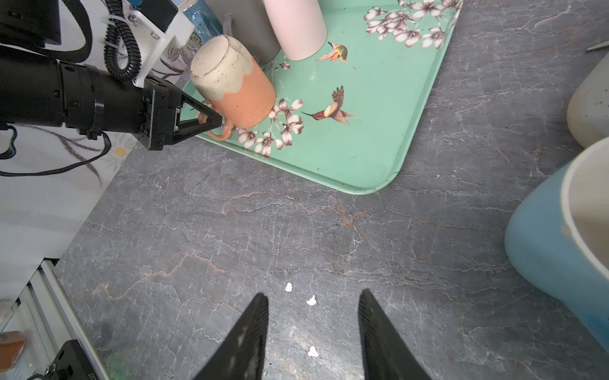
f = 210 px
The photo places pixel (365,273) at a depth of 215 mm.
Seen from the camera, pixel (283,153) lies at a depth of 303 mm.
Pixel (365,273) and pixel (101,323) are 393 mm apart.
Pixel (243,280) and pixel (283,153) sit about 161 mm from each other.
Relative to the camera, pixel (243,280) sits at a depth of 260 mm.
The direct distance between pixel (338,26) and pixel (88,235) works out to 577 mm.
